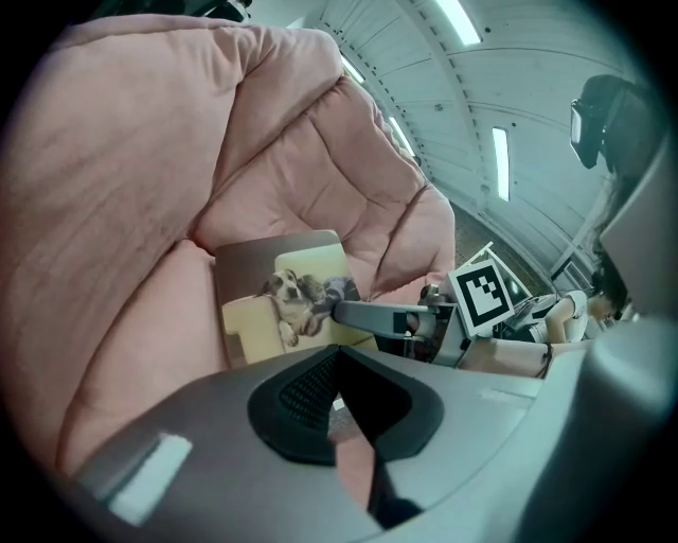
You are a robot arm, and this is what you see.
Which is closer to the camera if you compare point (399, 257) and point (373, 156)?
Point (373, 156).

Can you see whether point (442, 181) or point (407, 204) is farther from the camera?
Point (442, 181).

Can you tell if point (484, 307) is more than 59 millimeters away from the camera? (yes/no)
Yes.

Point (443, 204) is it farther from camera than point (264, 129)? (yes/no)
Yes.

